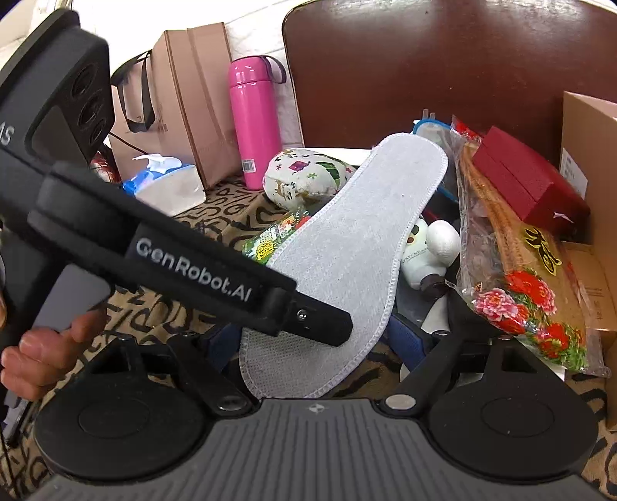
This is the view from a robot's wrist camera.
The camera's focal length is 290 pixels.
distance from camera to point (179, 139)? roughly 15.0 inches
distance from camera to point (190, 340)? roughly 3.4 inches
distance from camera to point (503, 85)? roughly 8.8 inches
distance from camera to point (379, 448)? roughly 1.7 inches
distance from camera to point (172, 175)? roughly 13.9 inches
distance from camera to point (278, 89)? roughly 14.7 inches
